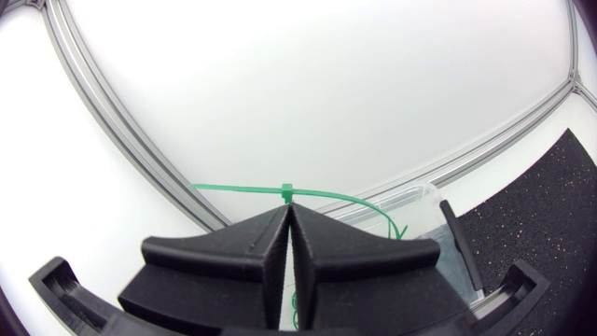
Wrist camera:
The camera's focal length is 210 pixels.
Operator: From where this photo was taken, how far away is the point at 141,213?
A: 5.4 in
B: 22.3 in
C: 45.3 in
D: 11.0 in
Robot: D
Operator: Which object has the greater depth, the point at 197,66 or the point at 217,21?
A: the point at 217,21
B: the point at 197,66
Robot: B
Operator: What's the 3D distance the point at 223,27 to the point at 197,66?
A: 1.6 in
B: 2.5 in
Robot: B
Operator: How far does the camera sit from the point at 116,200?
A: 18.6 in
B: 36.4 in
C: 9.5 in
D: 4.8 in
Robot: C
